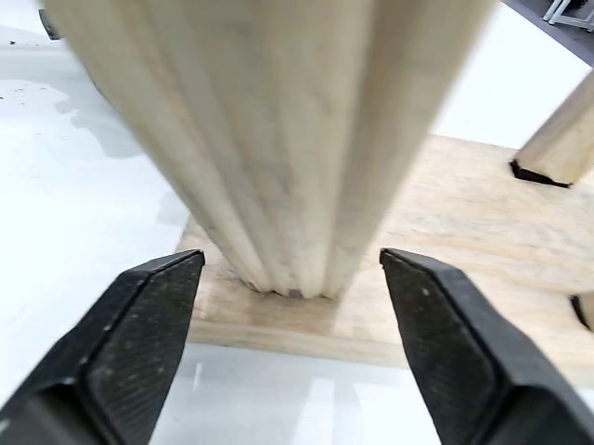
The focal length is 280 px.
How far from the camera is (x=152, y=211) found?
14.9 centimetres

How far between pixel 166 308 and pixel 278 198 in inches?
1.69

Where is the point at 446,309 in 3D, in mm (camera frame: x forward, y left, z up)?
(62, -33, -15)

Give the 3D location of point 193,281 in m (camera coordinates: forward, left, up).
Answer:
(0.093, 0.033, -0.014)

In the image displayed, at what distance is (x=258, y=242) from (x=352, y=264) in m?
0.03

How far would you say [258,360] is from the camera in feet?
0.38

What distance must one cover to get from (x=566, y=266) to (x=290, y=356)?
0.499ft

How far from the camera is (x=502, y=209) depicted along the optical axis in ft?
0.55

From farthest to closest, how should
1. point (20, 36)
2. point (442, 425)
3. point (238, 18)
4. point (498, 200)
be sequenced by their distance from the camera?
point (20, 36)
point (498, 200)
point (442, 425)
point (238, 18)

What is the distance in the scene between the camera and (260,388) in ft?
0.36

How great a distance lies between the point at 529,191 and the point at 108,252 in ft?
0.81

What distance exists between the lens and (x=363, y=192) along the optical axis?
60mm

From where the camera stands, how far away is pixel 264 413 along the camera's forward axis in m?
0.11

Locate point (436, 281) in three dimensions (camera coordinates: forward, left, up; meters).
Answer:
(0.067, -0.034, -0.010)

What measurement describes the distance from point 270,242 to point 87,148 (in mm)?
160

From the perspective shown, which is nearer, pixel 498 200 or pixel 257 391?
pixel 257 391

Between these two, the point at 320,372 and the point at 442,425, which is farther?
the point at 320,372

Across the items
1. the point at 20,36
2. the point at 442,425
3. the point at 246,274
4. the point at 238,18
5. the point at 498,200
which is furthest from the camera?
the point at 20,36

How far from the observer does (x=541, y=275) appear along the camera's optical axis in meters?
0.14

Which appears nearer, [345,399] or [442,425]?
[442,425]

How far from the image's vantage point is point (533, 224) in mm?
164

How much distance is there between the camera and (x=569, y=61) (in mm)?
343
